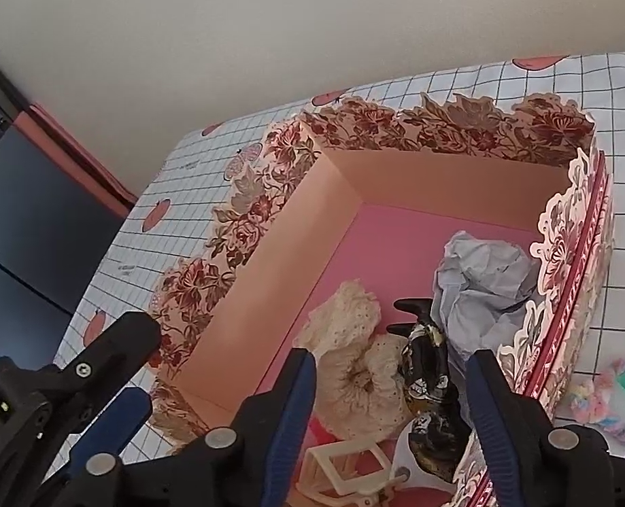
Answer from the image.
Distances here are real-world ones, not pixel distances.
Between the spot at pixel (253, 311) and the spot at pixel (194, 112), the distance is 71 cm.
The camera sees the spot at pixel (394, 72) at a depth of 56 cm.
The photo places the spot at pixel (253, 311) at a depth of 33 cm.
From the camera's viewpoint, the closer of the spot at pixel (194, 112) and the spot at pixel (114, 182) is the spot at pixel (194, 112).
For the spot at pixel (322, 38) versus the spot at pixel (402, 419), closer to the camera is the spot at pixel (402, 419).
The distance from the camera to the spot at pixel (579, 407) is 17 cm.
